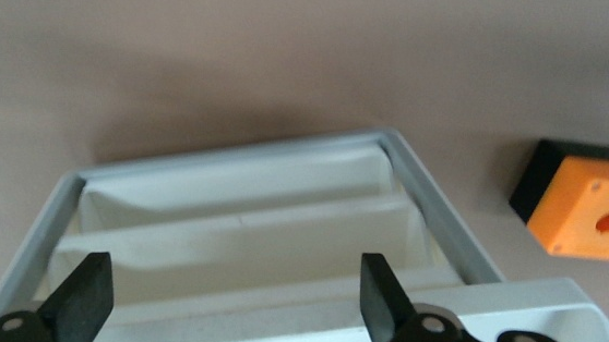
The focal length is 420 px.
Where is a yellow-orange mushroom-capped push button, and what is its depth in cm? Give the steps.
Location: (561, 194)
Endpoints: (559, 142), (559, 254)
Apparent size = 254 - 142 = 112 px
Actual size ~ 9.4 cm
Depth = focal length * actual size / apparent size = 420 * 9.4 / 112 = 35.2 cm
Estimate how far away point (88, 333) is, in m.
0.131
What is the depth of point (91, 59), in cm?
32.7
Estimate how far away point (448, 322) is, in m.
0.105
